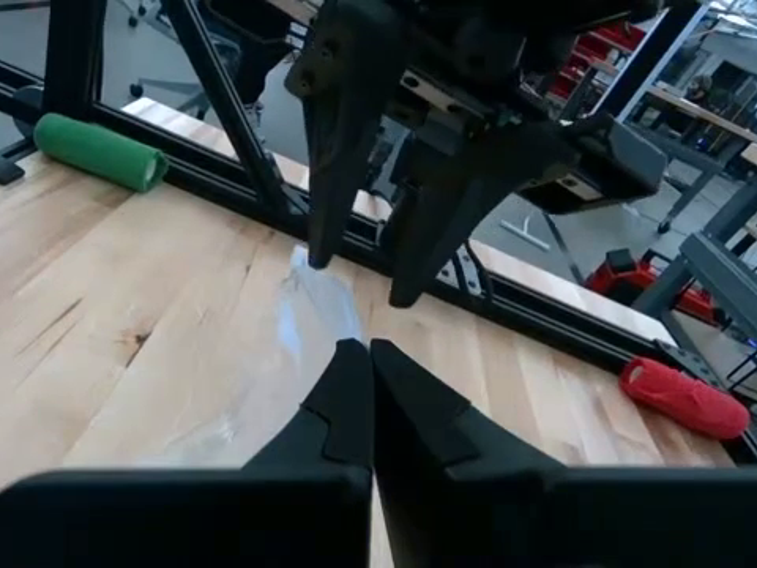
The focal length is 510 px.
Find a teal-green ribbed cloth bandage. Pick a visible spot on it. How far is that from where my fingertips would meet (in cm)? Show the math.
Where the fingertips would meet: at (364, 370), depth ≈ 10.9 cm
Teal-green ribbed cloth bandage: at (79, 142), depth ≈ 45.8 cm
Forward = object depth - fingertip depth = 45.8 - 10.9 = 34.9 cm
Right of the fingertips ≈ -22.1 cm
Down from the fingertips ≈ -14.4 cm
Straight-line distance = √(forward² + right² + down²) = √(34.9² + (-22.1)² + (-14.4)²) = 43.7 cm
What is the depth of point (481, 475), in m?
0.056
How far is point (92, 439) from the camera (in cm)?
27.3
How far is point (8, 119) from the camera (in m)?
0.490
